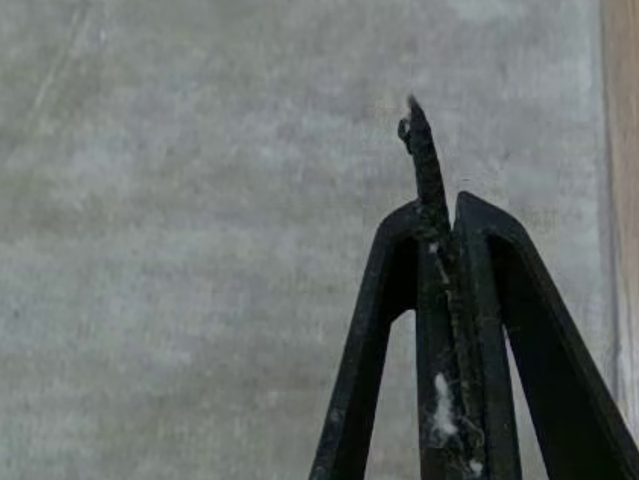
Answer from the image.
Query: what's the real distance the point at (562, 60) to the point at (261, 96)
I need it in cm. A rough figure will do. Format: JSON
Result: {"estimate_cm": 26}
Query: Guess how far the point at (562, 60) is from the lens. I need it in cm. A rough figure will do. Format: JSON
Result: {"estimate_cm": 83}
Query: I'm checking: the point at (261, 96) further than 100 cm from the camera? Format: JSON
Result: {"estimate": false}
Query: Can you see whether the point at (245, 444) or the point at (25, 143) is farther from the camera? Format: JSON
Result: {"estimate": "point at (25, 143)"}
